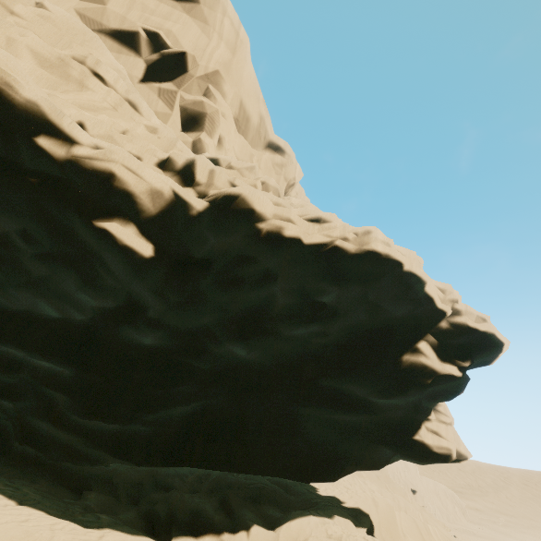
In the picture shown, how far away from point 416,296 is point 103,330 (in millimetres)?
9280

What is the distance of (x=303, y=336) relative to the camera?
9804 mm

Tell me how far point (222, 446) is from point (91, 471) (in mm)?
5006

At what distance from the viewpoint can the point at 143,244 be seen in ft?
22.2

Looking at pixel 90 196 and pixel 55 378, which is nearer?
pixel 90 196

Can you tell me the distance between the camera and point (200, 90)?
20169 mm

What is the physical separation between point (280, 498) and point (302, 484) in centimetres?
383

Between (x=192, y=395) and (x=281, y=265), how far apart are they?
17.6 feet

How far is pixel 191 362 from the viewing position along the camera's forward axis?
31.9 ft

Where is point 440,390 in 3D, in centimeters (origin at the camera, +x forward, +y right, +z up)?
(1075, 629, -440)

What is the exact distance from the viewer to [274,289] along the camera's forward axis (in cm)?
873

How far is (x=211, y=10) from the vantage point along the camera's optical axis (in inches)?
818

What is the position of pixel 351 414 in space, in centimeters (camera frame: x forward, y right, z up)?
(1073, 297, -528)

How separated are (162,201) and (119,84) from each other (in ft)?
22.6

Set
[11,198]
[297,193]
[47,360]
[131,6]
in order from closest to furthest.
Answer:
[11,198], [47,360], [131,6], [297,193]

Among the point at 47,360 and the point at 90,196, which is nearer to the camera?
the point at 90,196

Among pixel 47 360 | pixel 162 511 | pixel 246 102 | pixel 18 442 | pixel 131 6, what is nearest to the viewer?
pixel 47 360

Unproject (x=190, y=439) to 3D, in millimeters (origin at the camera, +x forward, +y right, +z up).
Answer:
(10178, -2728, -5820)

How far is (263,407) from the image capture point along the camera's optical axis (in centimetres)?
1069

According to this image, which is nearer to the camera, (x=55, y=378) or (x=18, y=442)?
(x=55, y=378)

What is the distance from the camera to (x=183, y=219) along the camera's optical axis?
7.20m

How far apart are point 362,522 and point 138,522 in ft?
26.8

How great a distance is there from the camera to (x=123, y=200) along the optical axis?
640 cm
